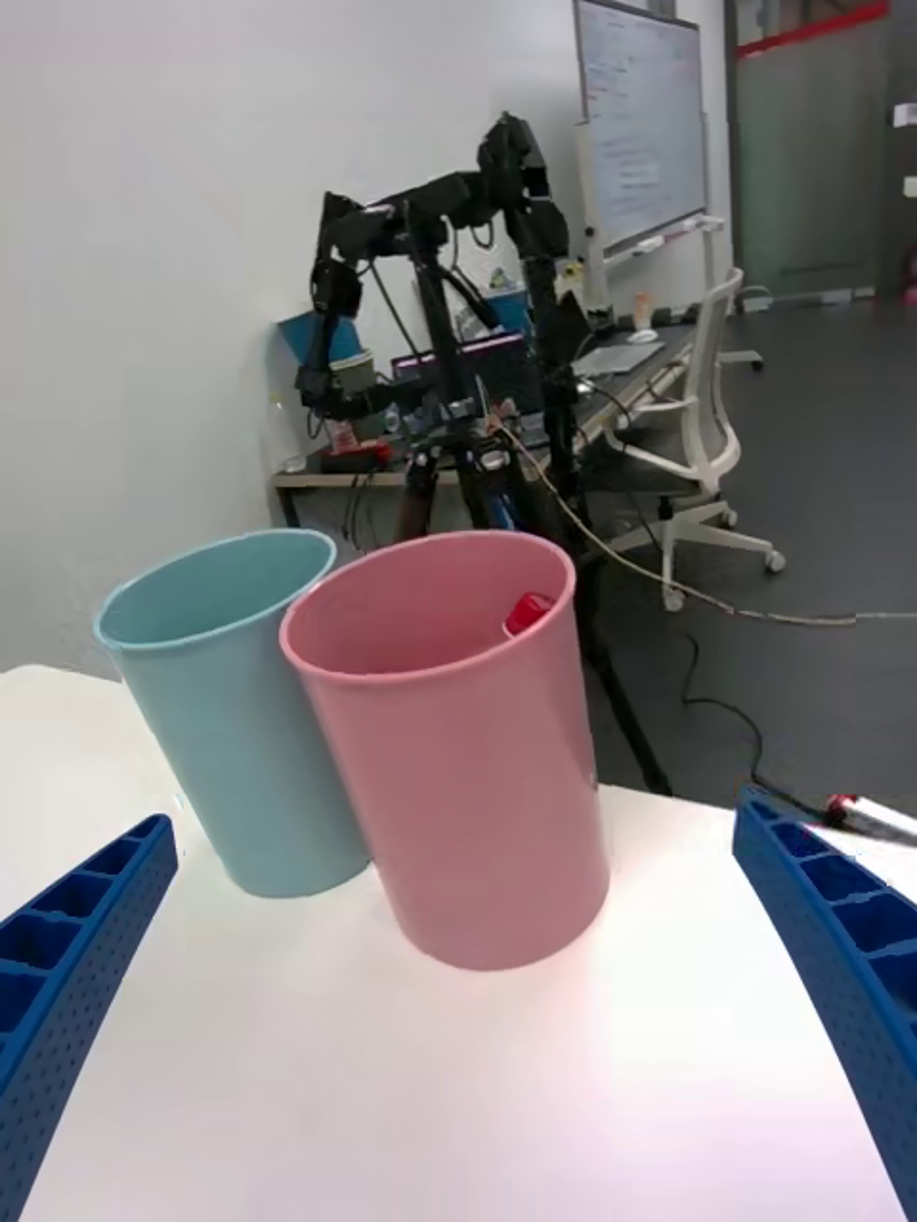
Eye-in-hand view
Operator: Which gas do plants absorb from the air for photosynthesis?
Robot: Carbon dioxide
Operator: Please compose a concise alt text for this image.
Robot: Two pastel bins stand side by side on a white surface between blue gripper fingers, with an office workspace behind them.
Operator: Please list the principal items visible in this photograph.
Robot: The photograph shows a pink bin, a light blue bin, blue gripper fingers, a black jointed apparatus, a desk, a white office chair and a whiteboard.
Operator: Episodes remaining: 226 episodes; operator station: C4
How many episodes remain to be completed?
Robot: There are 226 episodes remaining.
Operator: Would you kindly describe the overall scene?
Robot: A pink bin and a light blue bin stand next to each other on a white surface, and a red object is visible inside the pink one. Blue gripper fingers extend into view from both sides. Behind them are a black jointed apparatus, a cluttered desk, a white office chair and a whiteboard in a room with a dark floor.
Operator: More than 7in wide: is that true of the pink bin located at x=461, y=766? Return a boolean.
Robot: false
